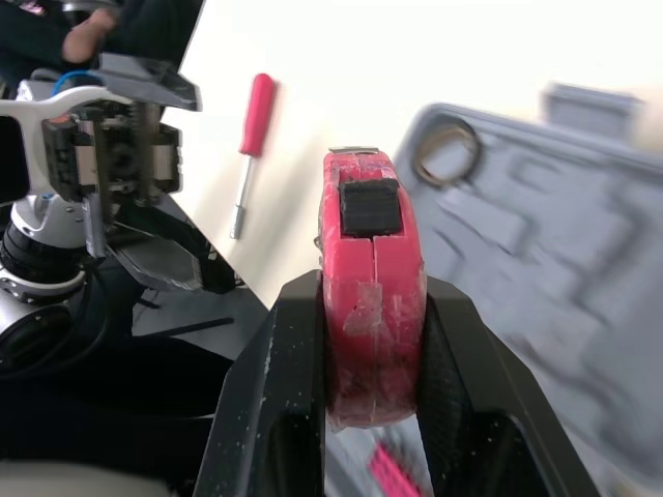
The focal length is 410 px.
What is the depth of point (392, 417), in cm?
7.9
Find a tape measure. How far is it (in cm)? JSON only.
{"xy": [371, 296], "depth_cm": 7.0}
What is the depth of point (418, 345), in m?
0.074
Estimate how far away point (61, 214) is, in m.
0.279
